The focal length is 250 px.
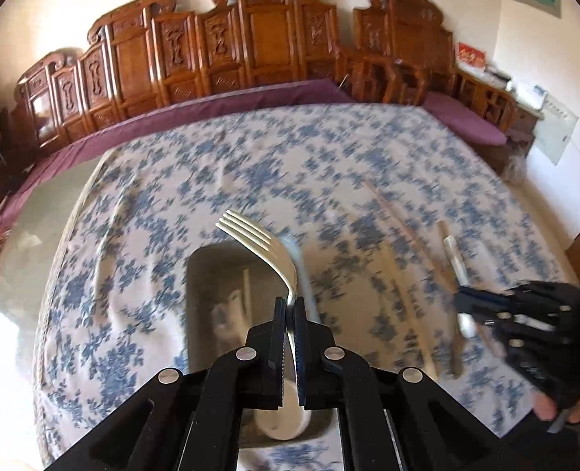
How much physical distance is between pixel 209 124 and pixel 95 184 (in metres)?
0.327

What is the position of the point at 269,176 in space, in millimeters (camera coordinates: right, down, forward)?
(-35, -104, 427)

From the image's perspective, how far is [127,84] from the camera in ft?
2.991

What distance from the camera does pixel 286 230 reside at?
348 millimetres

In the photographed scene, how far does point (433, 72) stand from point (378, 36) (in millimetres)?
423

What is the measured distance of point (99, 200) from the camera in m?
0.417

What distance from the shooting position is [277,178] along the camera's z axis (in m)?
0.421

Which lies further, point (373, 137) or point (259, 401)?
point (373, 137)

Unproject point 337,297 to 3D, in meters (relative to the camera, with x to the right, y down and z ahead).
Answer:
(0.055, 0.072, 0.282)

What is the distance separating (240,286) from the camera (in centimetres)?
28.8

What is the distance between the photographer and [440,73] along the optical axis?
110.5 centimetres

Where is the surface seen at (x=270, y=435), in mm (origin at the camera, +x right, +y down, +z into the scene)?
(-18, 181, 172)

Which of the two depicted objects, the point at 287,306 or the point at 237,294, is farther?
the point at 237,294

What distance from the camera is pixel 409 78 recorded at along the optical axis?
0.740 metres

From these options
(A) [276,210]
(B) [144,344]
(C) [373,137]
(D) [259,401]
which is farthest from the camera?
(C) [373,137]

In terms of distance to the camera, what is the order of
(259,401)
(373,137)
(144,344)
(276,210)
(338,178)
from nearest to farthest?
(259,401) → (144,344) → (276,210) → (338,178) → (373,137)

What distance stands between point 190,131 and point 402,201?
1.703ft

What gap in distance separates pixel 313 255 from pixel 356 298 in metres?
0.079

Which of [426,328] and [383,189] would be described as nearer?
[426,328]

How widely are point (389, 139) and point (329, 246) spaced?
35.3cm

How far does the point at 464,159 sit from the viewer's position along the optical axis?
1.579 ft

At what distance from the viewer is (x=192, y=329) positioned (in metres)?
0.215

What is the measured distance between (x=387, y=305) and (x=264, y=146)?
1.259 feet
